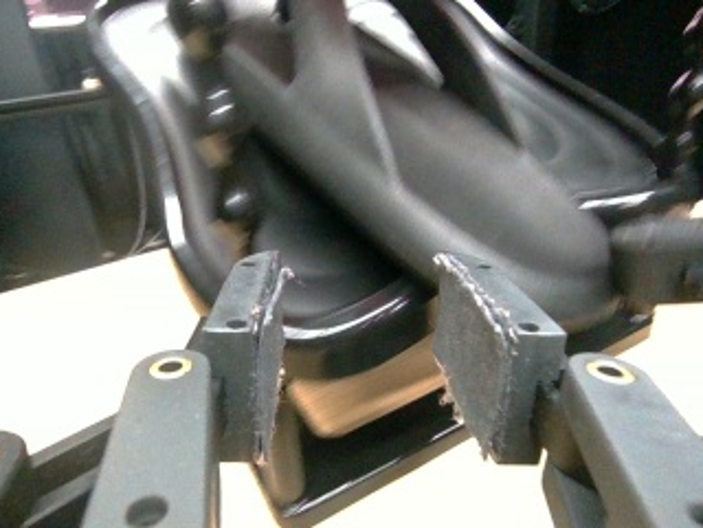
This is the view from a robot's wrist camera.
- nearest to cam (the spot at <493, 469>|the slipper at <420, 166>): slipper at <420, 166>
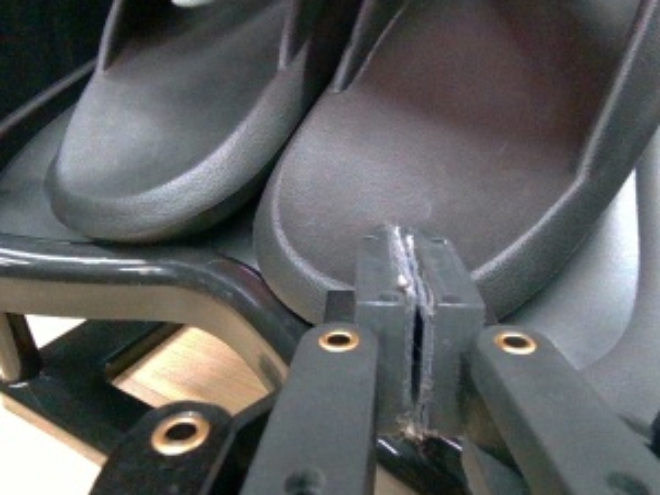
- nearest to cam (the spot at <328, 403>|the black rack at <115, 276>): spot at <328, 403>
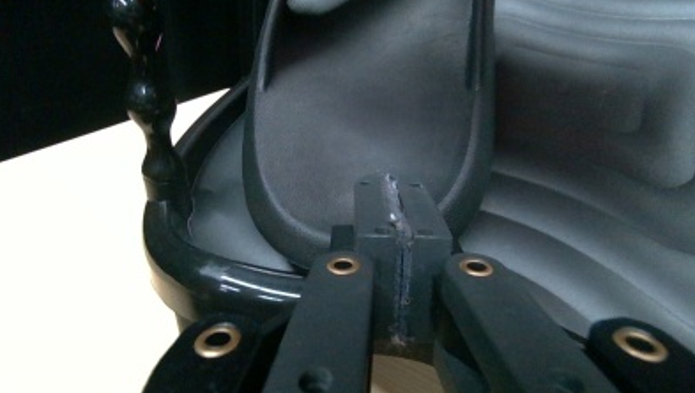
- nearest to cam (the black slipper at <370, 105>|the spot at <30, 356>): black slipper at <370, 105>
